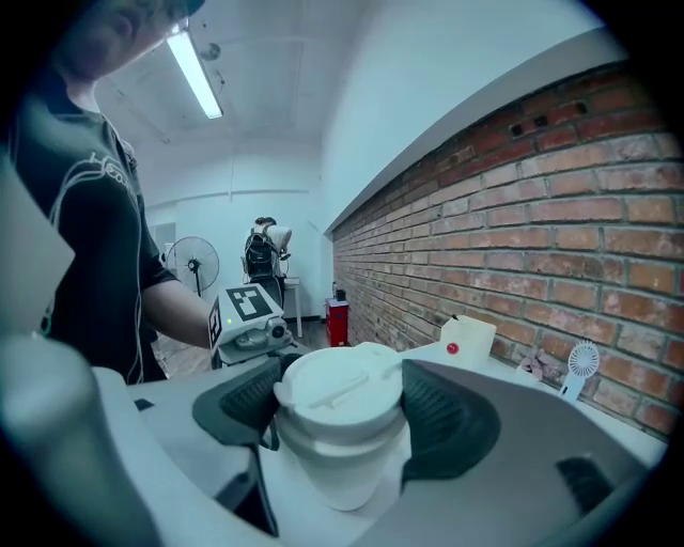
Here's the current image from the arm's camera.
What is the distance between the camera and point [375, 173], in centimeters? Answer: Somewhere near 67.9 cm.
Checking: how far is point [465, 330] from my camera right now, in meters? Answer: Its depth is about 0.347 m.
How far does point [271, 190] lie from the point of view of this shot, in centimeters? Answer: I'd say 209.7 cm.
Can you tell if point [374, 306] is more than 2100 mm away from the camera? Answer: No.
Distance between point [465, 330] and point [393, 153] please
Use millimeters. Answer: roughly 652 mm
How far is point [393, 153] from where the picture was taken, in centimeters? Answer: 52.0 cm, roughly.
